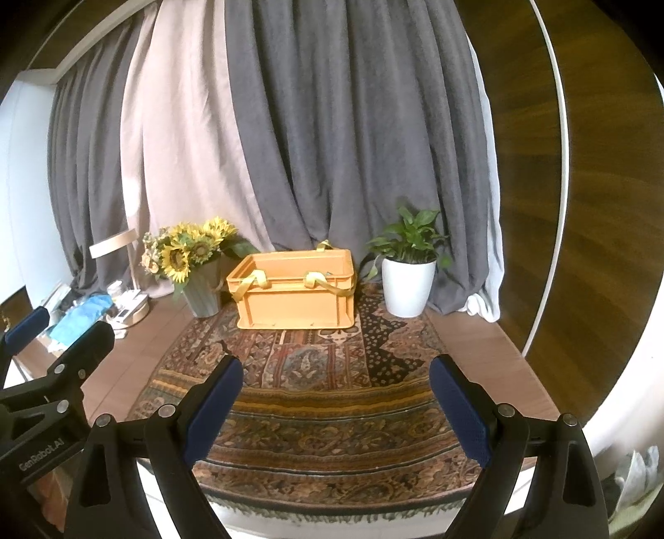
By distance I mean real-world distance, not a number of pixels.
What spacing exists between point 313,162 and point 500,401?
27.91 inches

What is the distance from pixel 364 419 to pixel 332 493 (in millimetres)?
139

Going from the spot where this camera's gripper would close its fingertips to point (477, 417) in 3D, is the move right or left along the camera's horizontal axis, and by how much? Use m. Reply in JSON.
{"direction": "right", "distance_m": 0.044}

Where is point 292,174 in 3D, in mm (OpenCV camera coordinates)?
(-118, -303, 651)

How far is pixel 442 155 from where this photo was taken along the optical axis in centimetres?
50.2

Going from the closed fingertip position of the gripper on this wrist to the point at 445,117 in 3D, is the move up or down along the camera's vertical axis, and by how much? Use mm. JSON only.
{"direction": "up", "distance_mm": 412}

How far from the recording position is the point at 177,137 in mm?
572

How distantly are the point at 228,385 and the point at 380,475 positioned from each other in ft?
1.002

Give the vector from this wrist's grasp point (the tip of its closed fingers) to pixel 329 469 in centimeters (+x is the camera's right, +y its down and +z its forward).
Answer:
(-1.0, 22.2, 16.0)

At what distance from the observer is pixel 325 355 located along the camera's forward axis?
20.64 inches

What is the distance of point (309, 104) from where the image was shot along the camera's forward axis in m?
0.564

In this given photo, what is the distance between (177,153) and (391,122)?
0.624 meters

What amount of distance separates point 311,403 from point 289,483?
15.5 centimetres

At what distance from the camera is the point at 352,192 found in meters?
0.630

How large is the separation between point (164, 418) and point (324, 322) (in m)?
0.545

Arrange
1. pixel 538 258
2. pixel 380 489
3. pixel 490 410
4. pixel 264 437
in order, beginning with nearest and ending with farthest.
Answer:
pixel 490 410
pixel 380 489
pixel 264 437
pixel 538 258

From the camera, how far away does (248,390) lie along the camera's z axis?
43.2 centimetres

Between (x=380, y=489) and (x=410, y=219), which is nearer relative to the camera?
(x=380, y=489)

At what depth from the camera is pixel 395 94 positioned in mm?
481

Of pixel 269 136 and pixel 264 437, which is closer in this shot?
pixel 264 437

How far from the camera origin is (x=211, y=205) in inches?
27.13

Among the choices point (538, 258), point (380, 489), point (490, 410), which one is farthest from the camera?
point (538, 258)

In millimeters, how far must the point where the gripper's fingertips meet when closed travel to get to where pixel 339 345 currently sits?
432

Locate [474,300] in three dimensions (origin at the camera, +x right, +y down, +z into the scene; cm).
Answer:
(37.5, 4.3, 61.8)

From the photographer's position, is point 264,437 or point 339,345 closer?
point 264,437

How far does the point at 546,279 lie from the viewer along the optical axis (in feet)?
1.257

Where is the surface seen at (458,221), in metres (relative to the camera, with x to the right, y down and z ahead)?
(0.283, -0.146, 0.530)
